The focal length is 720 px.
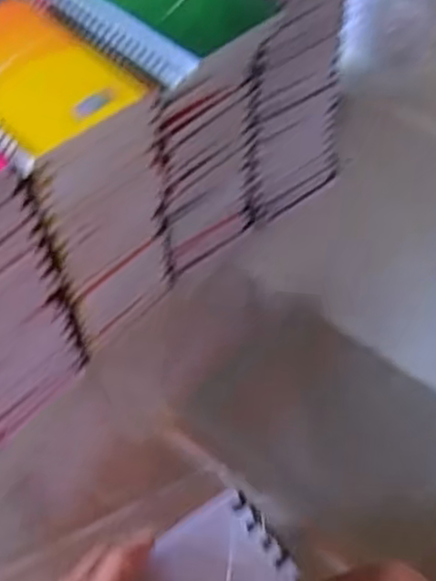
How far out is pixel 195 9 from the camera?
1.511 ft

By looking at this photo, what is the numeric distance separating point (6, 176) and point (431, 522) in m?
0.35

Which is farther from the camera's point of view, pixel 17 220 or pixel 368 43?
pixel 368 43

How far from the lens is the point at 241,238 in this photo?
0.63m

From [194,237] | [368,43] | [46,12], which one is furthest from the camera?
[368,43]

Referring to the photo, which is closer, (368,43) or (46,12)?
(46,12)

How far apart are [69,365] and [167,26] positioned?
9.77 inches

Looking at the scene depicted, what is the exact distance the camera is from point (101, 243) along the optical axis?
1.585 ft

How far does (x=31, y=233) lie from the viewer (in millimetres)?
423

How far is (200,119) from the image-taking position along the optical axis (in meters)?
0.50

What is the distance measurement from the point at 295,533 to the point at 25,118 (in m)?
0.32

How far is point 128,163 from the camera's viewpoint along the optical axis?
453 mm

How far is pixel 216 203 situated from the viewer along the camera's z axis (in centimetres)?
58.0

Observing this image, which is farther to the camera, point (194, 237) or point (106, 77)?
point (194, 237)

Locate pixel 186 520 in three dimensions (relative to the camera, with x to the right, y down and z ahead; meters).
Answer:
(-0.016, 0.115, 0.356)

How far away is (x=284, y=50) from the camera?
0.53 meters

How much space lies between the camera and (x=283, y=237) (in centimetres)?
67.3

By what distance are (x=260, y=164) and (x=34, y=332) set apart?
0.23 meters

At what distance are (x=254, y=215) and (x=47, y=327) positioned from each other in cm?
22.8

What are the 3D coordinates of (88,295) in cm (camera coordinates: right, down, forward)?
(-9.1, 0.4, 50.8)

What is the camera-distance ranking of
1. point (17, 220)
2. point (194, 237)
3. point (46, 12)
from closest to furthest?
point (17, 220) → point (46, 12) → point (194, 237)

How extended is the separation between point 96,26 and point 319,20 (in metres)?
0.18

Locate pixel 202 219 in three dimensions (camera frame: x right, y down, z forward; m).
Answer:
(-0.013, -0.056, 0.576)
